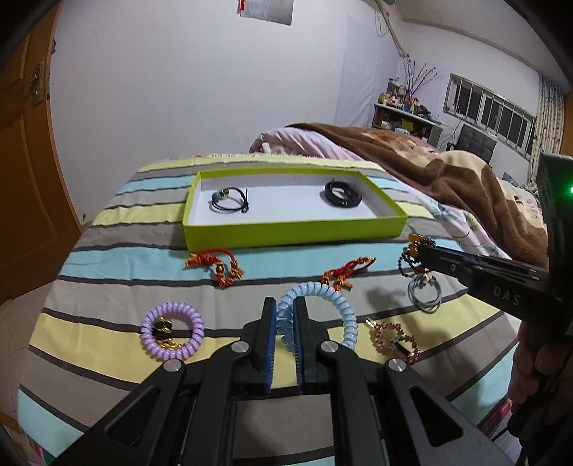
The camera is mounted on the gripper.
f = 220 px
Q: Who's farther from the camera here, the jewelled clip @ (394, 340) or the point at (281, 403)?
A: the jewelled clip @ (394, 340)
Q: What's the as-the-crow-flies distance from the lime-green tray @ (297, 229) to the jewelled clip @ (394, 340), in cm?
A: 14.6 cm
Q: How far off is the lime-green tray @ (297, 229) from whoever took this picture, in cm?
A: 23.1 cm
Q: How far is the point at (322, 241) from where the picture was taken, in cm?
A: 25.6 cm
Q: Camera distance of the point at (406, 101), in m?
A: 1.873 m
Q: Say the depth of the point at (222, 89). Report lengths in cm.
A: 102.5 cm
